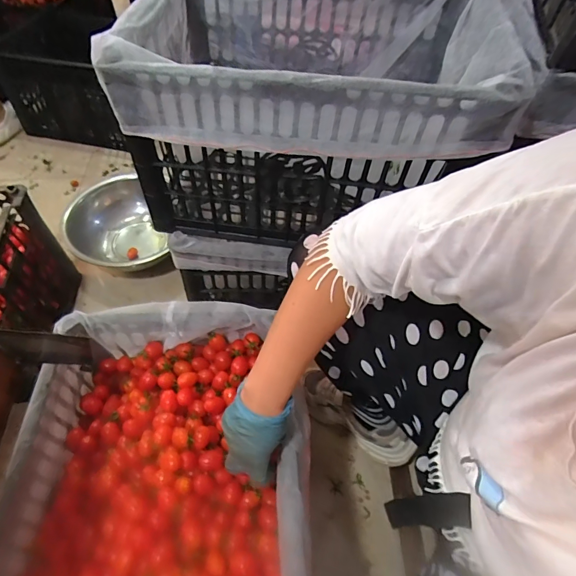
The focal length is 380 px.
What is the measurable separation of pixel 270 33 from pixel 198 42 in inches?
5.24

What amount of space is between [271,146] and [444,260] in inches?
10.90

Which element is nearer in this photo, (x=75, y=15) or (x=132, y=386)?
(x=132, y=386)

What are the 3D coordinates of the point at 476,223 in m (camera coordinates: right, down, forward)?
(0.131, -0.045, 0.276)

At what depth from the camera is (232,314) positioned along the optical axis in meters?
0.573

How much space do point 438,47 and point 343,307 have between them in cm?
53.3

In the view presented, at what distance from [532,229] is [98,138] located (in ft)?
4.478

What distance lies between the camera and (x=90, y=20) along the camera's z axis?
1.220 m

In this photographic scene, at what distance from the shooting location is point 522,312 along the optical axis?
293 millimetres

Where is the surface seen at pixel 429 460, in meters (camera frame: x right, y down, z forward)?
(0.163, 0.201, 0.459)

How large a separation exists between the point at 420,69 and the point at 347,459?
731 millimetres

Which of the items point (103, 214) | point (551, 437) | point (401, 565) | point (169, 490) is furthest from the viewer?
point (103, 214)

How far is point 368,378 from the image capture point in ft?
1.642

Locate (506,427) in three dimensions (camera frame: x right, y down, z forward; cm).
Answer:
(14.6, 9.4, 27.0)

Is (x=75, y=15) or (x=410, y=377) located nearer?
(x=410, y=377)

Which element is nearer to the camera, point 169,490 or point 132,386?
point 169,490

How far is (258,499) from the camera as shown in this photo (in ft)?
1.607

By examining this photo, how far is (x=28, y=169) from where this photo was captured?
1.169 m

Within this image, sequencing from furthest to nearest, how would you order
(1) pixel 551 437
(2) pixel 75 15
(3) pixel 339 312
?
(2) pixel 75 15 → (3) pixel 339 312 → (1) pixel 551 437

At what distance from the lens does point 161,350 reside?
60.5cm

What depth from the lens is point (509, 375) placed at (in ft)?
0.938

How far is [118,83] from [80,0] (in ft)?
3.691

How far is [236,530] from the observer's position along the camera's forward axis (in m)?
0.459
